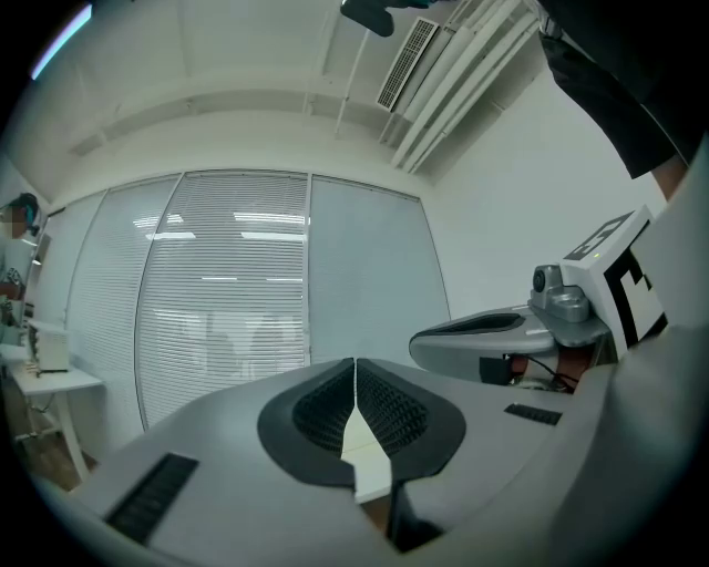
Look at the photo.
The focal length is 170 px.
pixel <434, 298> depth value (metres): 1.30
real distance pixel <352, 301> to pixel <271, 284> (metres): 0.51
distance camera to pixel <353, 281> (metres): 1.11
depth to pixel <205, 300> (metres): 0.77
